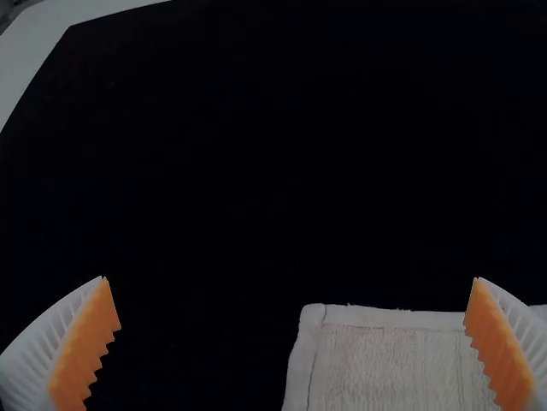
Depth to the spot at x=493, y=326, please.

approx. 10.8 cm

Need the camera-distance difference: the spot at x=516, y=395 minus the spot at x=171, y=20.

approx. -36.4 cm

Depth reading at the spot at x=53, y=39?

approx. 50.5 cm

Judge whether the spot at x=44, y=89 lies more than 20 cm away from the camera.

yep

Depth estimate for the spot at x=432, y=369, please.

approx. 19.7 cm

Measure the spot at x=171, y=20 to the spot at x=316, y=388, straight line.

approx. 41.0 cm

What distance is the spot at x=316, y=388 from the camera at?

approx. 19.7 cm

